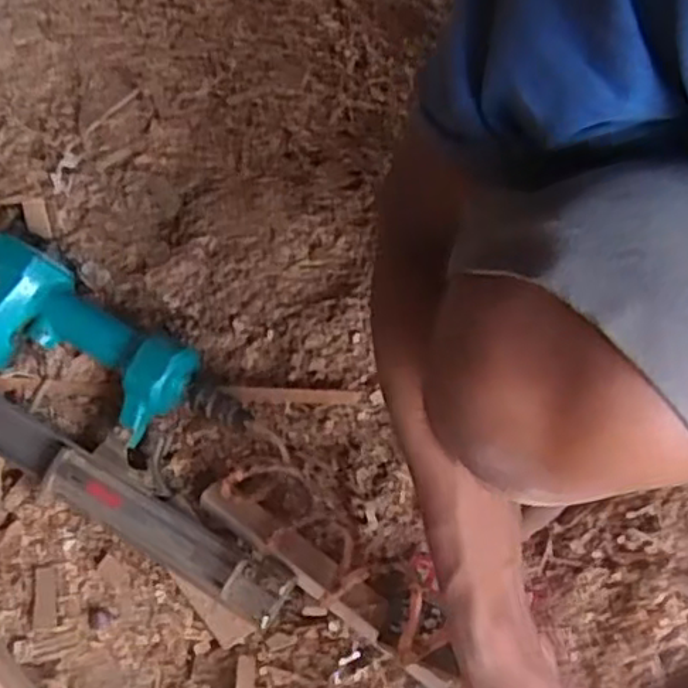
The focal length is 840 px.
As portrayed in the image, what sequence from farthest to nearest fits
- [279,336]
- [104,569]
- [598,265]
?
1. [279,336]
2. [104,569]
3. [598,265]

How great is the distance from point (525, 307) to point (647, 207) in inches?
1.80

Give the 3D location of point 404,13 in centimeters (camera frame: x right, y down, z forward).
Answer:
(6.3, -34.1, 87.9)

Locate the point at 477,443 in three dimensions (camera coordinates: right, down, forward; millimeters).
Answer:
(43, 32, 267)

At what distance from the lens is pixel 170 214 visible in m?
0.775

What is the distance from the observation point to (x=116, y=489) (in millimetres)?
610

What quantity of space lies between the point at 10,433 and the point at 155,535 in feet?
0.490

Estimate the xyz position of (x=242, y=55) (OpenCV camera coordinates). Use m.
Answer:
(-0.102, -0.291, 0.865)

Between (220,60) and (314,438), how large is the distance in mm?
432

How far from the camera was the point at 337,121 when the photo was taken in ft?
2.658

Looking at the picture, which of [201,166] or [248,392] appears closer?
[248,392]

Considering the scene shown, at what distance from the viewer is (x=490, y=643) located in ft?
1.289

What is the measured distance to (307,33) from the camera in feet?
2.849

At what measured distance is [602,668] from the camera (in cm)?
56.3

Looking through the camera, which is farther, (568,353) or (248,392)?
(248,392)

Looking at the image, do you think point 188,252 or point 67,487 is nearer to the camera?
point 67,487

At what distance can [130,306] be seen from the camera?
724 mm

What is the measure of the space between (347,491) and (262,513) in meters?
0.065

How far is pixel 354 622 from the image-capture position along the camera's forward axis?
0.561 m

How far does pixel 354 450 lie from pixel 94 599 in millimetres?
218

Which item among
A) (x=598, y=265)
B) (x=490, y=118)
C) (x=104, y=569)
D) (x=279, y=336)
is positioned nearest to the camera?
(x=598, y=265)

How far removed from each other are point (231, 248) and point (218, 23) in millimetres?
296

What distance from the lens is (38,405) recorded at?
26.76 inches
